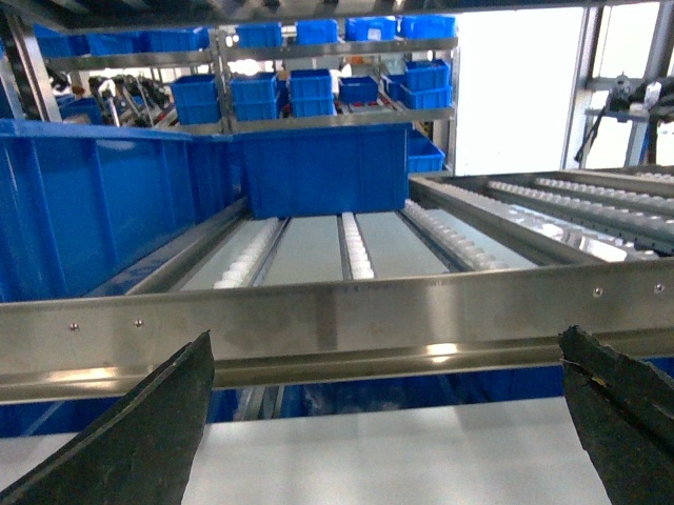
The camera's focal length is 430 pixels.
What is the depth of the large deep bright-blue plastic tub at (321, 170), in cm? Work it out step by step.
Actual size ≈ 30.8 cm
Edges: (247, 175), (404, 166)
Size in the image = √((404 - 247)² + (175 - 166)²) = 157 px
Depth = focal length × actual size / size in the image = 430 × 30.8 / 157 = 84.4 cm
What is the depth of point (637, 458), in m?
0.077
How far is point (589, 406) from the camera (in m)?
0.090
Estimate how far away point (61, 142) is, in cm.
39.9
